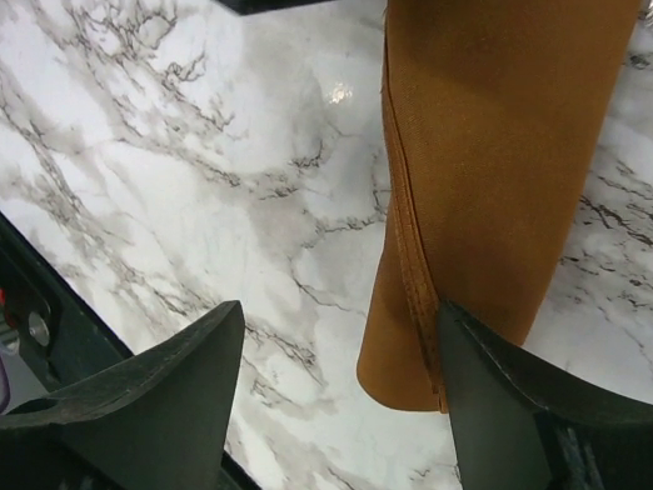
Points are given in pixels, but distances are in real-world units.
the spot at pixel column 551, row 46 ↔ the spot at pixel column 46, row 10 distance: 29.9 centimetres
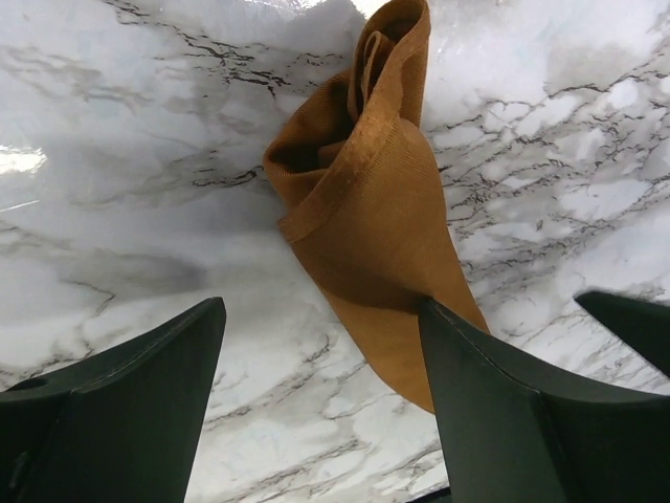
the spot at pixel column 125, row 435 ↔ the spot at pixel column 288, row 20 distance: 11.7 centimetres
